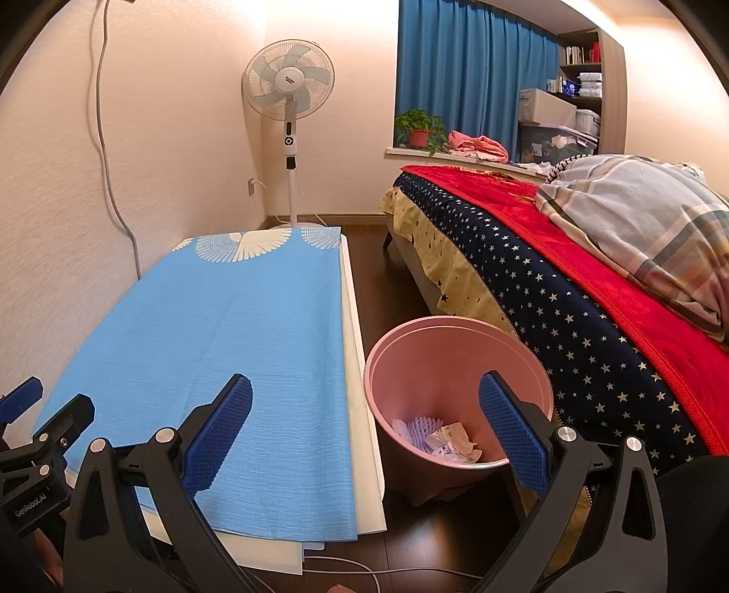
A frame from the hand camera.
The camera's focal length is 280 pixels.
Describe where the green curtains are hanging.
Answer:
The curtains are blue rather than green, and they hang at the window at the back of the room.
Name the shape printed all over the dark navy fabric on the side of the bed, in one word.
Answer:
Stars
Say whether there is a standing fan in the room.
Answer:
Yes, a standing fan is in the corner by the wall.
the pink bin near 458,392 vs the spot at pixel 527,345, which is further away
Answer:
The pink bin near 458,392.
